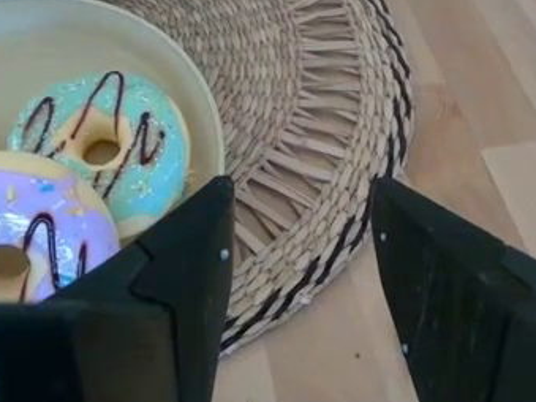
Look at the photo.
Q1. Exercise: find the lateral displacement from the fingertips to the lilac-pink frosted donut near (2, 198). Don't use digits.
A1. left: ten centimetres

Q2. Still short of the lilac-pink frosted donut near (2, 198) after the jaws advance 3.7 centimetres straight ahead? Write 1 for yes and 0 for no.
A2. 1

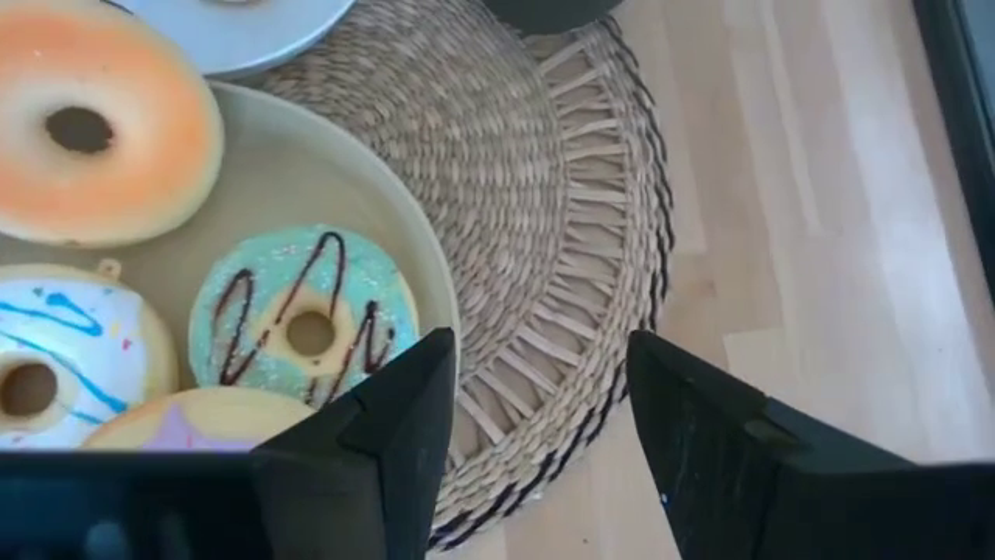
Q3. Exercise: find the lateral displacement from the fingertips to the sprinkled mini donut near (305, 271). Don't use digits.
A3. left: eight centimetres

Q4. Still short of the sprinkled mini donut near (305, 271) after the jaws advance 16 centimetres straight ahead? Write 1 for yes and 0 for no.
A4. 0

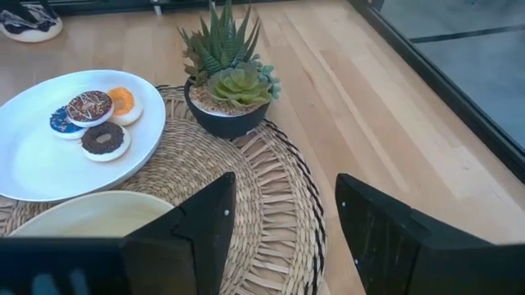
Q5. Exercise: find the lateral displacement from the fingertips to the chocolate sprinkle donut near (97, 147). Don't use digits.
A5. left: nineteen centimetres

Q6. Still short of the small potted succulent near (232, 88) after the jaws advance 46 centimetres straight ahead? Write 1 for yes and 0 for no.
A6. 0

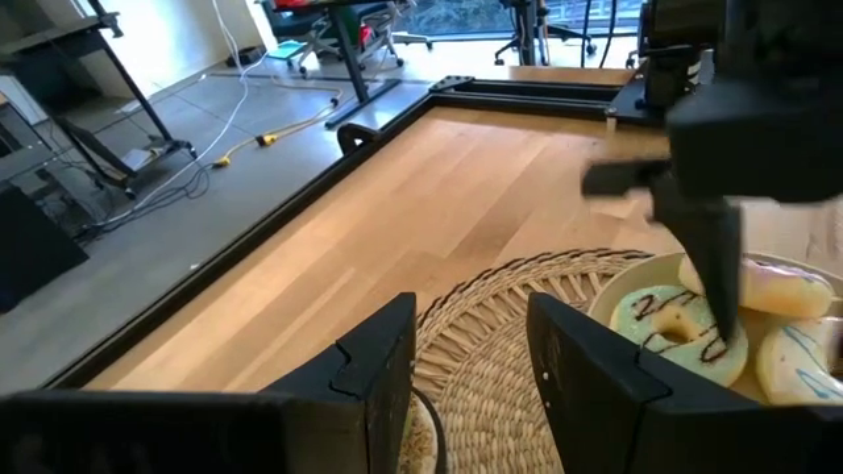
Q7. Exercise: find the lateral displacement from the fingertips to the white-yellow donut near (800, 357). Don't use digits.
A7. right: eighteen centimetres

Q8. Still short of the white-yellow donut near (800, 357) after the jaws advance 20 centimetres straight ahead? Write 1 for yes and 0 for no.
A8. 0

